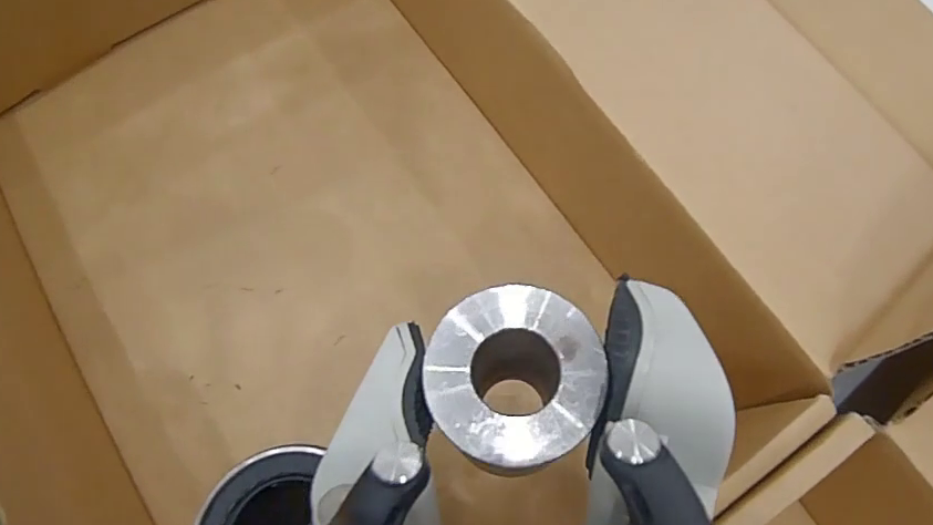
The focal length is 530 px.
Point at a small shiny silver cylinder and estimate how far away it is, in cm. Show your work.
Location: (514, 329)
Endpoints: (449, 310), (581, 442)
Apparent size = √((581 - 449)² + (442 - 310)²) = 187 px
Physical size ≈ 3.9 cm
Distance from the camera = focal length · physical size / apparent size = 530 · 3.9 / 187 = 11.1 cm
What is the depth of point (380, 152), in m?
0.23
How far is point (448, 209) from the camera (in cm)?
22.8
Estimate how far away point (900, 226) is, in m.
0.22
